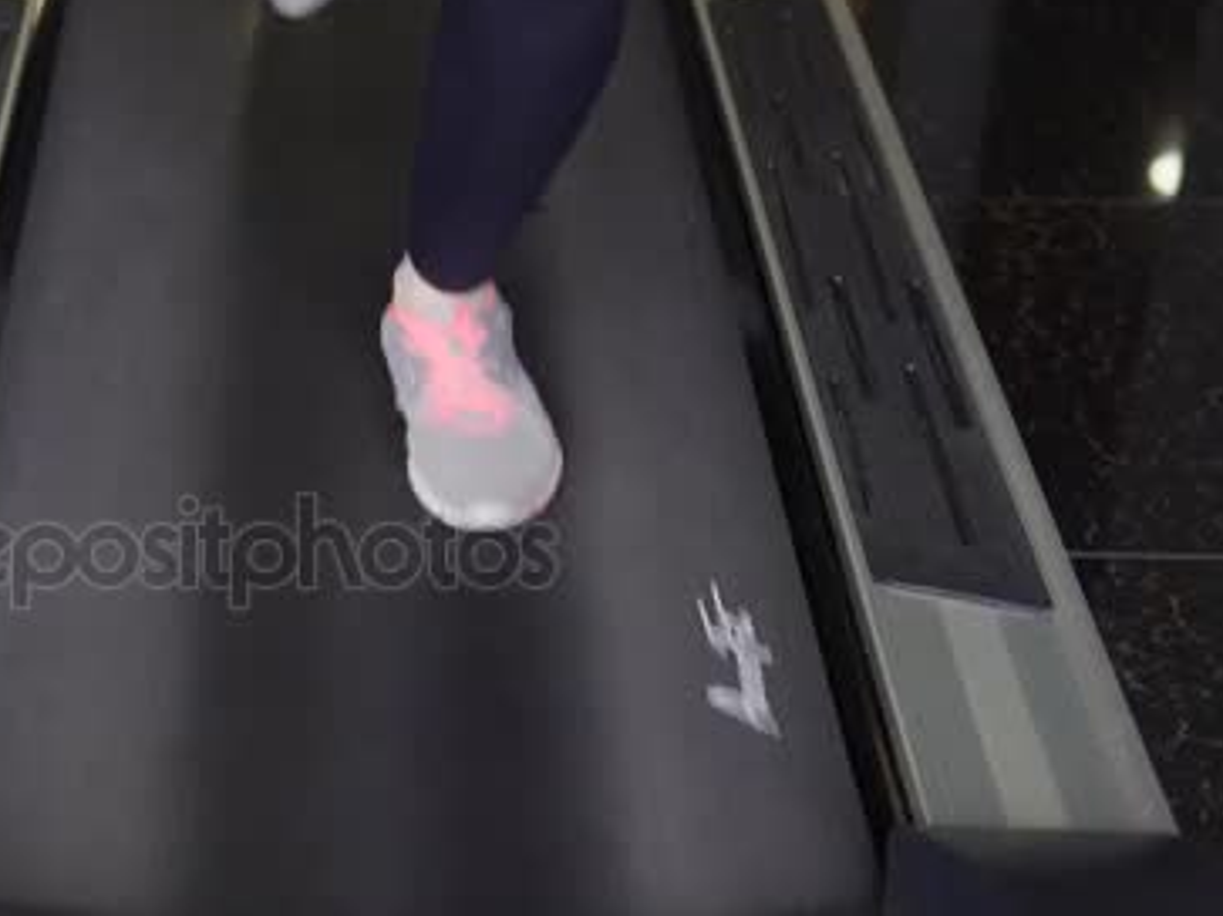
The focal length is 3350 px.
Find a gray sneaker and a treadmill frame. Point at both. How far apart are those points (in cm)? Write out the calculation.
Gray sneaker: pixel (469, 415), depth ≈ 213.4 cm
Treadmill frame: pixel (931, 658), depth ≈ 201.6 cm
Gap in the image plane ≈ 30.4 cm
Depth gap = 213.4 - 201.6 = 11.8 cm
Straight-line distance = sqrt(gap in the image plane^2 + depth gap^2) = sqrt(30.4^2 + 11.8^2) = 32.6 cm
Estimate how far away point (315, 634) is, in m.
2.050
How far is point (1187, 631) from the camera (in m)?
2.153
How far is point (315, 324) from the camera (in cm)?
229.9
